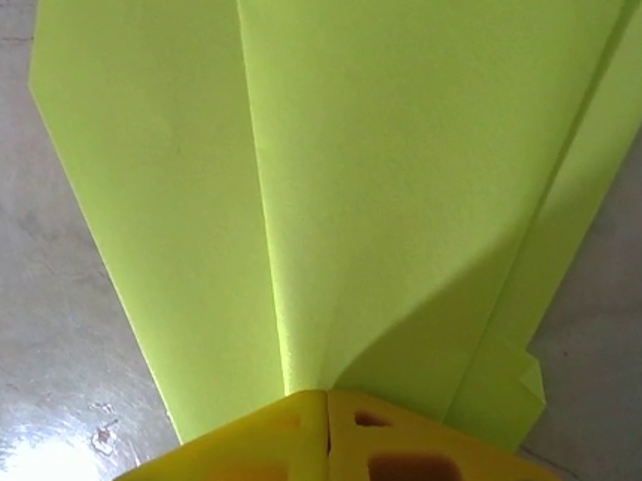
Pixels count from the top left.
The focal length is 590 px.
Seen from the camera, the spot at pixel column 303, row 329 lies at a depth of 8.8 cm.
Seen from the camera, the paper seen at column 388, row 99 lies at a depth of 7.0 cm.
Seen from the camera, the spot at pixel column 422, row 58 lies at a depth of 6.7 cm.
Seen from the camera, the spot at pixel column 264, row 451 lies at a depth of 7.4 cm.
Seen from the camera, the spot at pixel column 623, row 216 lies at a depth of 6.5 cm.
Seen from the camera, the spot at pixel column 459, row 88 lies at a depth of 6.6 cm.
